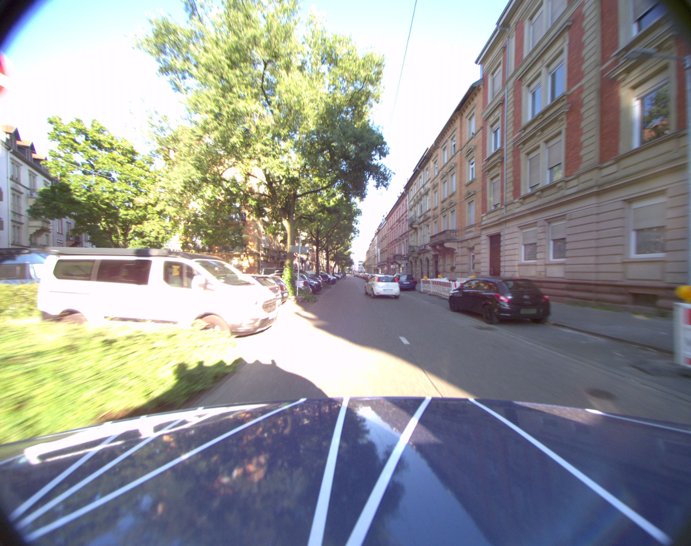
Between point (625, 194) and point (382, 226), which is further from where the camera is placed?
point (382, 226)

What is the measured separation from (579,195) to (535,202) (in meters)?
2.58

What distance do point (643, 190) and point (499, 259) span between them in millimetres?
8152

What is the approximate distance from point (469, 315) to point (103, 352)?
34.5 ft

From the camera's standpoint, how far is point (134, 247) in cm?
3949

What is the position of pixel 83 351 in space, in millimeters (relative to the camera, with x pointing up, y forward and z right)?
(-796, 2547, -2762)

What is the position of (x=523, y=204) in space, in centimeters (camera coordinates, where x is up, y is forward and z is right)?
(380, 1294, 942)

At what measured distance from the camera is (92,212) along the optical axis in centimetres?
2042

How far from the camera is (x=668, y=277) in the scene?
717 cm

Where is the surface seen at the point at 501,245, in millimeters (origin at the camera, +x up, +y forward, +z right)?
(1852, 14962, 9544)

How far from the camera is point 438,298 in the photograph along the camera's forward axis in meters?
15.9

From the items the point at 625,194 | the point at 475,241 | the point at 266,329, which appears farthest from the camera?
the point at 475,241

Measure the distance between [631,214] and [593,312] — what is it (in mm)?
3615

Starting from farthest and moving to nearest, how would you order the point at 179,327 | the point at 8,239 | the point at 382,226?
the point at 382,226 > the point at 8,239 > the point at 179,327

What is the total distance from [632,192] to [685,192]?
4.52ft

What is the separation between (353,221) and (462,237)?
10.9 m

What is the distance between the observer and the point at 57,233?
37.7m

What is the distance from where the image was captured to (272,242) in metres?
32.2

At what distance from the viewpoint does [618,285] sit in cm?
853

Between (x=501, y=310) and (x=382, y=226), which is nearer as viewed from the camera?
(x=501, y=310)

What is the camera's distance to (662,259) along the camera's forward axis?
7.54m

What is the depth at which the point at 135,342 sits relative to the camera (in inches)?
143

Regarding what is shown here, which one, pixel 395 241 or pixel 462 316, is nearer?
pixel 462 316
